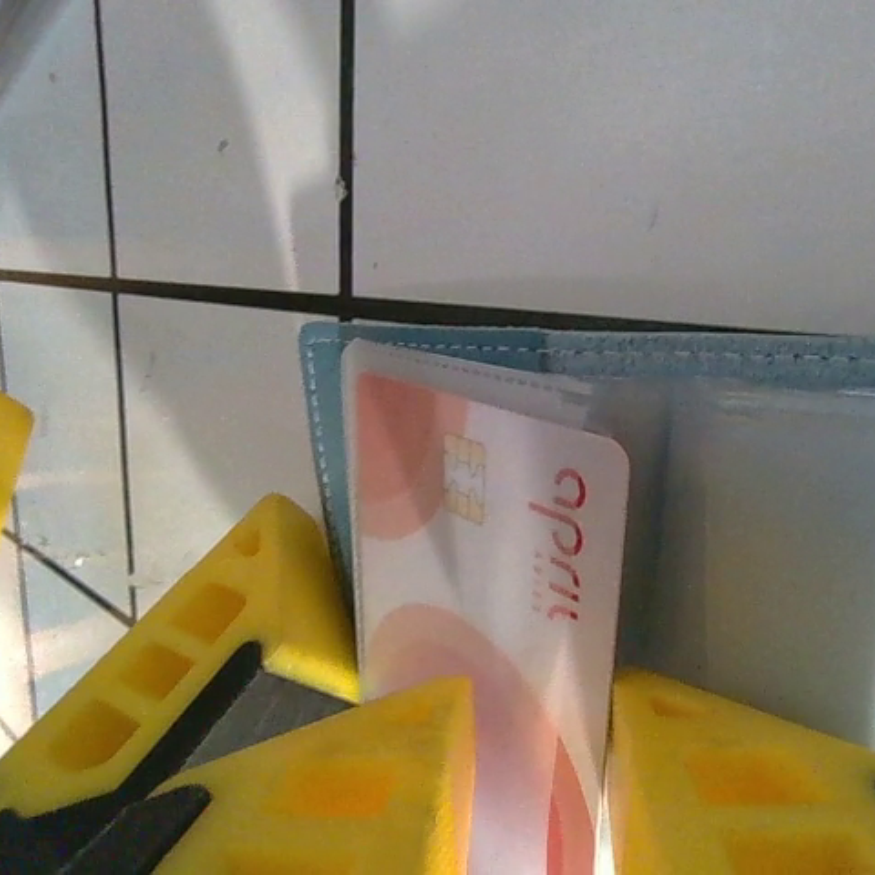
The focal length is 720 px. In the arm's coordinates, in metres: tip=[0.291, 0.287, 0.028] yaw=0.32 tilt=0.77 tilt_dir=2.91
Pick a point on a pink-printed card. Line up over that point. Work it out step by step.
Pink-printed card: pixel (489, 509)
Going straight down, the gripper lands at: (534, 710)
Gap right in the picture: about -0.004 m
Gap up in the picture: about 0.027 m
Picture right, in the arm's axes = (cos(yaw), sin(yaw)) = (cos(0.32), sin(0.32)) = (0.949, 0.315)
Picture up, in the arm's axes = (-sin(yaw), cos(yaw)) = (-0.315, 0.949)
Move = gap right * picture right + gap up * picture up = -0.004 * (0.949, 0.315) + 0.027 * (-0.315, 0.949) = (-0.012, 0.024) m
New position = tip + move = (0.291, 0.287) + (-0.012, 0.024) = (0.279, 0.311) m
Distance to move = sqrt((-0.012)^2 + 0.024^2) = 0.027 m
Lined up already (within 0.02 m)? 0.027 >= 0.02, so no
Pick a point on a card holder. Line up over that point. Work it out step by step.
Card holder: pixel (866, 545)
Going straight down, the gripper lands at: (534, 710)
Gap right in the picture: about 0.037 m
Gap up in the picture: about 0.025 m
Picture right, in the arm's axes = (cos(yaw), sin(yaw)) = (cos(0.32), sin(0.32)) = (0.949, 0.315)
Picture up, in the arm's axes = (-sin(yaw), cos(yaw)) = (-0.315, 0.949)
Move = gap right * picture right + gap up * picture up = 0.037 * (0.949, 0.315) + 0.025 * (-0.315, 0.949) = (0.027, 0.035) m
New position = tip + move = (0.291, 0.287) + (0.027, 0.035) = (0.318, 0.322) m
Distance to move = sqrt(0.027^2 + 0.035^2) = 0.044 m
Lined up already (within 0.02 m)? 0.044 >= 0.02, so no
